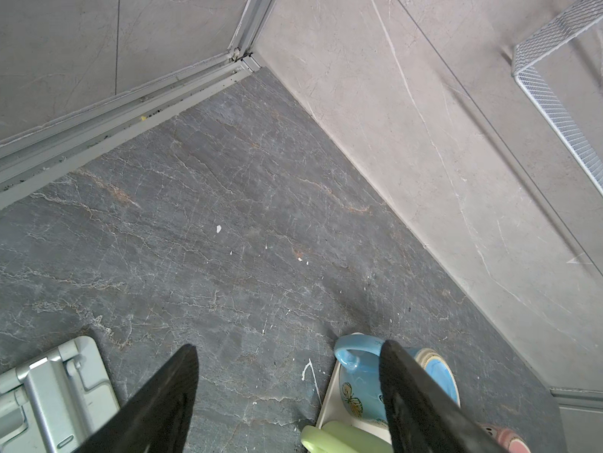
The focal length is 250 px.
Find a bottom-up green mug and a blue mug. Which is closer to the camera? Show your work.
Bottom-up green mug: pixel (322, 436), depth ~ 25.5 cm
Blue mug: pixel (357, 350), depth ~ 31.7 cm
Compare the depths: 25.5 < 31.7
Closer: bottom-up green mug
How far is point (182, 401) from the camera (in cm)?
8.2
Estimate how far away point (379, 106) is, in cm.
50.0
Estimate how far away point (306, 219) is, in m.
0.424
